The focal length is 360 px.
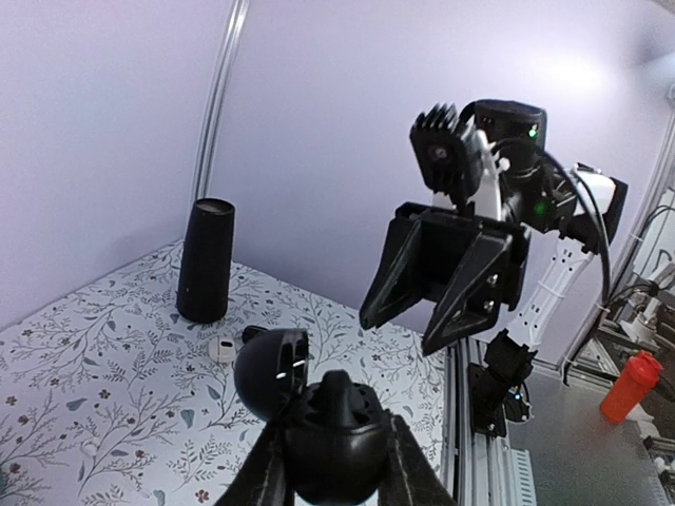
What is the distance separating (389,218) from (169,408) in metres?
0.57

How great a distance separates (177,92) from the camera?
0.67 meters

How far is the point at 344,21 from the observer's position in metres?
0.67

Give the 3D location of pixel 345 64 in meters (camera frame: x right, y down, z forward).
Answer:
(0.024, -0.391, 0.700)

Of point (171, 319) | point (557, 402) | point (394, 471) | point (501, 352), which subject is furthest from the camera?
point (557, 402)

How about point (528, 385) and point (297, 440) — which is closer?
point (297, 440)

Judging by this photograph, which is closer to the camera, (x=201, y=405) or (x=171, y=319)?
(x=201, y=405)

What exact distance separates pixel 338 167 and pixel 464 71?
0.34 meters

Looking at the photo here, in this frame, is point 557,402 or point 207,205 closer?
point 207,205

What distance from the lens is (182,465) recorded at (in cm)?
35.2

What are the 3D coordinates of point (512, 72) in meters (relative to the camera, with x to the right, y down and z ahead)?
(0.360, -0.355, 0.607)

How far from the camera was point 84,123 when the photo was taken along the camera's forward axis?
47.6cm

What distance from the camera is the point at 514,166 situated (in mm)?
259

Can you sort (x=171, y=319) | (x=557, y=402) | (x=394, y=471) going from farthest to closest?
(x=557, y=402) > (x=171, y=319) > (x=394, y=471)

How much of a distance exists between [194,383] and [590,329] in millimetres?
850

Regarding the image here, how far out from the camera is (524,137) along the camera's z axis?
0.25 metres

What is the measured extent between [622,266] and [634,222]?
0.333 feet

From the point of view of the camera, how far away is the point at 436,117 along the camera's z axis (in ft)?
0.59

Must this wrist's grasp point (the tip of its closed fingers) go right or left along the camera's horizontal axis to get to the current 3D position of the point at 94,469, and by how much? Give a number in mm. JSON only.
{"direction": "left", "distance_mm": 278}

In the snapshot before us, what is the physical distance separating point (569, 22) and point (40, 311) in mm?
1157

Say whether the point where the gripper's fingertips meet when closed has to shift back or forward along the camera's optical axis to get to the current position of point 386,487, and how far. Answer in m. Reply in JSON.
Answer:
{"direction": "back", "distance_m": 0.028}

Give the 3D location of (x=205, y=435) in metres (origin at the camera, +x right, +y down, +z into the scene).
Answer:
(-0.167, 0.244, 0.403)

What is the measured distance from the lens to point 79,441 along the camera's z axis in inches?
12.63

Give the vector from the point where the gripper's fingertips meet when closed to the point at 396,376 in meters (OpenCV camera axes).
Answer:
(0.113, 0.184, 0.529)

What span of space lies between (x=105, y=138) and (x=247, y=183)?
373 millimetres

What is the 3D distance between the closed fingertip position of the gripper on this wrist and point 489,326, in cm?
16.5

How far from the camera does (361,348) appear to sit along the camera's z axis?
2.223 feet
